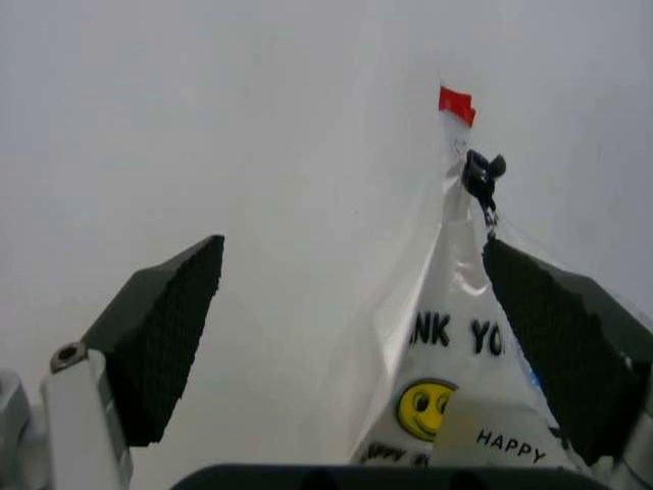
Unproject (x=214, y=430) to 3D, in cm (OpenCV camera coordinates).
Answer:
(-13.9, 17.3, 41.5)

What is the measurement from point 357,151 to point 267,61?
138 millimetres

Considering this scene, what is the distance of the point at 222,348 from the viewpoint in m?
0.410

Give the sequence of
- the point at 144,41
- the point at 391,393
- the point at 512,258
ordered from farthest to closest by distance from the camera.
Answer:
the point at 391,393 → the point at 144,41 → the point at 512,258

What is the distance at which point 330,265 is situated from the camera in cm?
43.4

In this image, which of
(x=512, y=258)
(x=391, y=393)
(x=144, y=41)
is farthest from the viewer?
(x=391, y=393)

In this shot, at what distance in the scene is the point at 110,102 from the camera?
1.182 feet

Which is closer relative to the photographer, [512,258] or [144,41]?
[512,258]

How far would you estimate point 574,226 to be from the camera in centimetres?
52.4

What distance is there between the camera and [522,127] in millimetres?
486

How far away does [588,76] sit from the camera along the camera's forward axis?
0.506 meters

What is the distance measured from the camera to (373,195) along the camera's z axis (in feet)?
1.445

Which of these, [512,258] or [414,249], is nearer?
[512,258]

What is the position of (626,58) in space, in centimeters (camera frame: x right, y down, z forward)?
(47.7, -22.4, 52.0)

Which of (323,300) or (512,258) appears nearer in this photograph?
(512,258)

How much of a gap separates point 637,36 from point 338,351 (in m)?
0.598

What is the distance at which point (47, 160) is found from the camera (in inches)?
13.79

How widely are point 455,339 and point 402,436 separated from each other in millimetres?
125

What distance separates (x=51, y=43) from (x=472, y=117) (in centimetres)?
51.3

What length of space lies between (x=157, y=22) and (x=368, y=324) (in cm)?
36.5

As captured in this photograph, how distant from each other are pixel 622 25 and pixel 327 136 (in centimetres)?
49.5

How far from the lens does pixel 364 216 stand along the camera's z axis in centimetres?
44.0

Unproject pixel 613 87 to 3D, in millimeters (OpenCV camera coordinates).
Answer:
(457, -191, 519)
